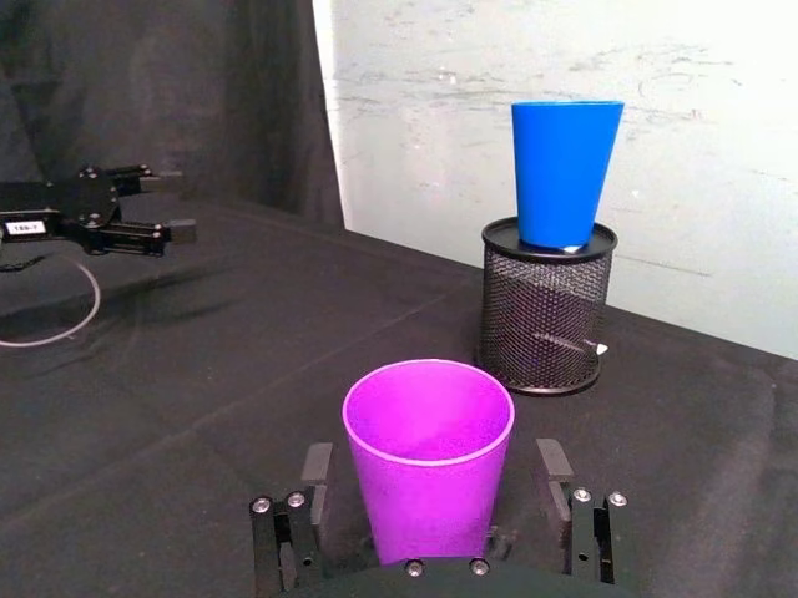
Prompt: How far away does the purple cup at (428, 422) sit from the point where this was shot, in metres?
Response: About 0.222 m.

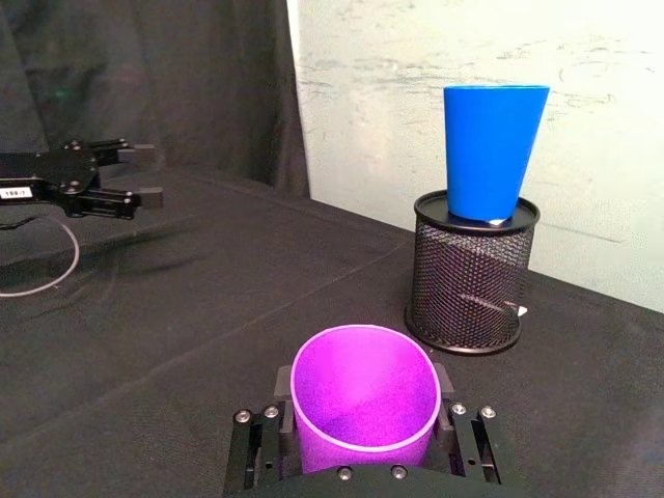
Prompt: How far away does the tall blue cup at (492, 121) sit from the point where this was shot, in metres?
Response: About 0.236 m.

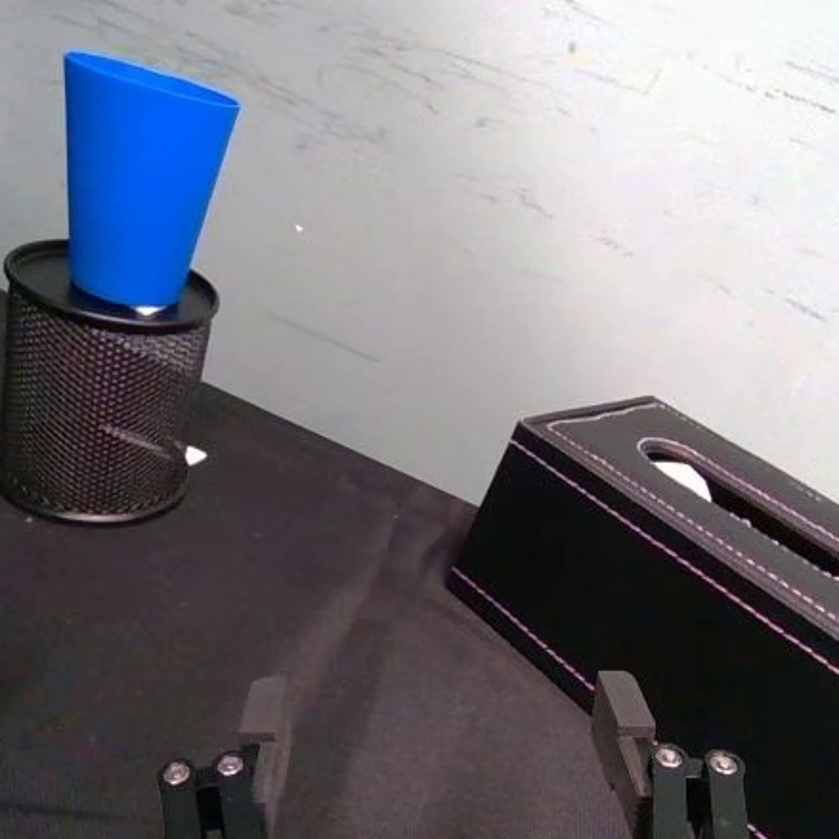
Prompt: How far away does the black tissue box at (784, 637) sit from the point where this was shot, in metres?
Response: About 0.253 m.

